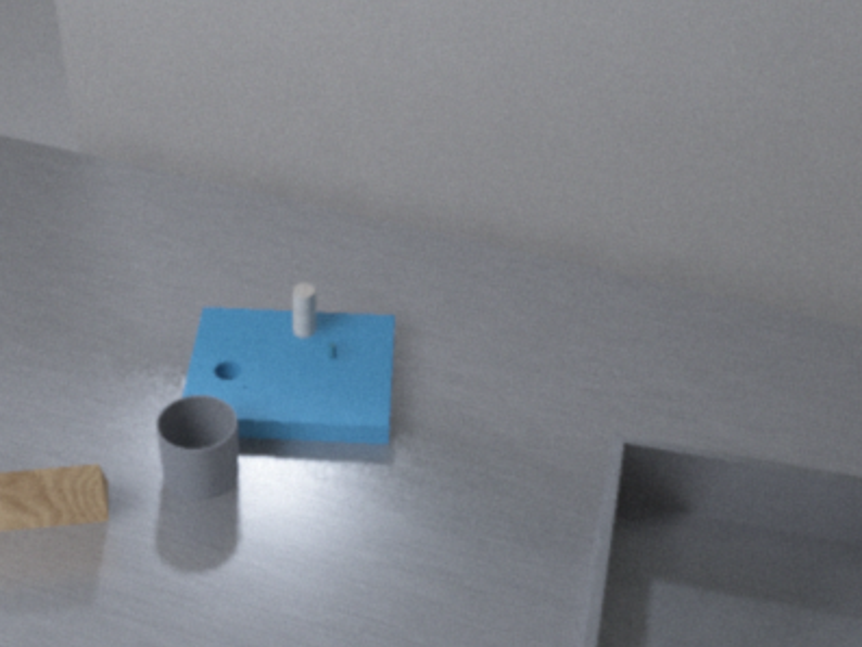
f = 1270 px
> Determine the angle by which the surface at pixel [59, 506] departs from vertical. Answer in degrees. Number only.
0
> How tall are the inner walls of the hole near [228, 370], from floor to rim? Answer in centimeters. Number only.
2
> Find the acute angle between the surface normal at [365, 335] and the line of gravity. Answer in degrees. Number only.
0
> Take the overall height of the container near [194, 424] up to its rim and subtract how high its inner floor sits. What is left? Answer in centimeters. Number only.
5
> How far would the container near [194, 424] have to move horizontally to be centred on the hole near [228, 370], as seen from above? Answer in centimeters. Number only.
10
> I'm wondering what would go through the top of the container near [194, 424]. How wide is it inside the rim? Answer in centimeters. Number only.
6
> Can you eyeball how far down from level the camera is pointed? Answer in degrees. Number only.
39
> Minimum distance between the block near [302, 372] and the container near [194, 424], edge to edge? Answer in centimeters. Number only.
1
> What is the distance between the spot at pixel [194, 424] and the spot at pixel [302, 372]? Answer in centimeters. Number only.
11
